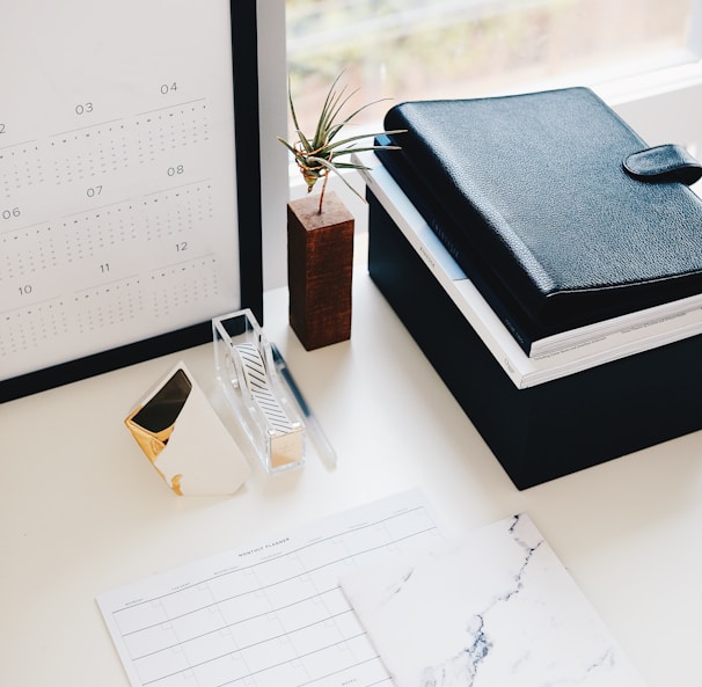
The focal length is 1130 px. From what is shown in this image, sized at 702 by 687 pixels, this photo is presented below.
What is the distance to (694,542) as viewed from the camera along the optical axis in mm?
975

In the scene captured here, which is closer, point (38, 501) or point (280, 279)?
point (38, 501)

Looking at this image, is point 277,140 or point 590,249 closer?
point 590,249

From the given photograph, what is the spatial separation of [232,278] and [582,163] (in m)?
0.35

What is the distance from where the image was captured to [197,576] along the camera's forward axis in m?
0.93

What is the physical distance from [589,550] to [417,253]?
314mm

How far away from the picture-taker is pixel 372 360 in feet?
3.69

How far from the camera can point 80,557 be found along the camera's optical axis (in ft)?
3.10

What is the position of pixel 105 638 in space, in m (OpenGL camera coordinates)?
(-0.19, -0.23, -0.89)

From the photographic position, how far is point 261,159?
44.8 inches

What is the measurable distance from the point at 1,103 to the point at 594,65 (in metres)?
1.08

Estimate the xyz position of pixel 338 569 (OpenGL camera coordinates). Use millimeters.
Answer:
(-10, -186, -933)

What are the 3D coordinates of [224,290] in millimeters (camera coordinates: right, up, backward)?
(-125, 52, -1114)

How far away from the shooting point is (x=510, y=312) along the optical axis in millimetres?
940

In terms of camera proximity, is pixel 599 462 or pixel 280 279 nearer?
pixel 599 462

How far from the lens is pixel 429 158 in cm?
103

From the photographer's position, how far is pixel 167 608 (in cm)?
90

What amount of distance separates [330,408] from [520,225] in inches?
10.2

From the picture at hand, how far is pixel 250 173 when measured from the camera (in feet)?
3.41

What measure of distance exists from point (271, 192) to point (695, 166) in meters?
0.42

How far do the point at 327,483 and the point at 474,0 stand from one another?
2.50 ft
